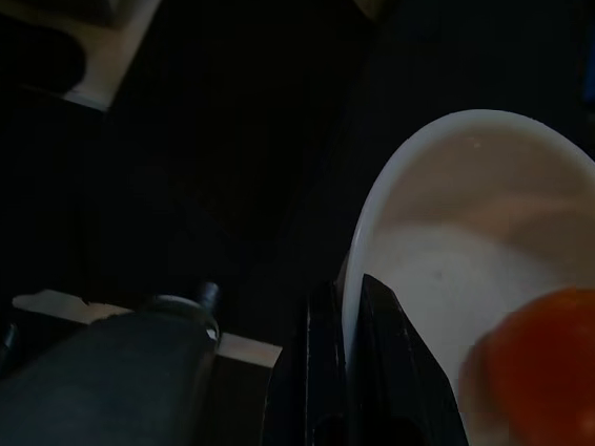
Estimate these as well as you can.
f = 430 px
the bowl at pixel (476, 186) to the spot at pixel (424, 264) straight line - 3.0 cm
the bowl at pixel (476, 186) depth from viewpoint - 13.3 cm
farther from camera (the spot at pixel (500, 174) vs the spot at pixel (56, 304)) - the spot at pixel (56, 304)
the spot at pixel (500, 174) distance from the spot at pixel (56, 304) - 62.5 cm
